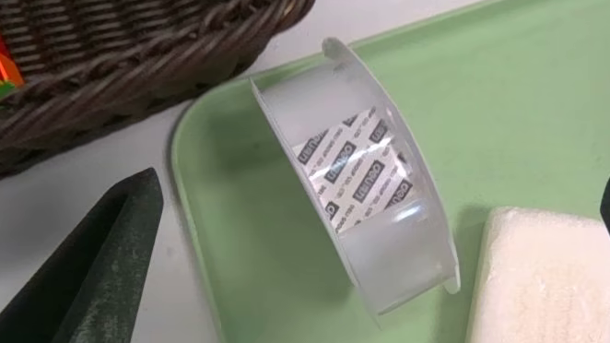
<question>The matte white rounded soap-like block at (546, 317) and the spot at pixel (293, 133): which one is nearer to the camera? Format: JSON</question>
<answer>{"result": "spot at pixel (293, 133)"}</answer>
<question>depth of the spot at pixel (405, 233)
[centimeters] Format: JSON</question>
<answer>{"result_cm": 18.6}</answer>
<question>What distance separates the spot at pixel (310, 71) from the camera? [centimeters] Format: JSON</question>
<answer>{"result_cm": 20.0}</answer>
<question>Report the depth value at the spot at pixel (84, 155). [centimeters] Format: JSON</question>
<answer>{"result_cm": 30.6}</answer>
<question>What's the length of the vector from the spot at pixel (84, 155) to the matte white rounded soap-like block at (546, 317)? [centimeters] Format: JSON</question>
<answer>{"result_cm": 23.0}</answer>
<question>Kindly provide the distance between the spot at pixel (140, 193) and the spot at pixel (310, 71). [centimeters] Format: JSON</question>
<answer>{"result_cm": 10.1}</answer>
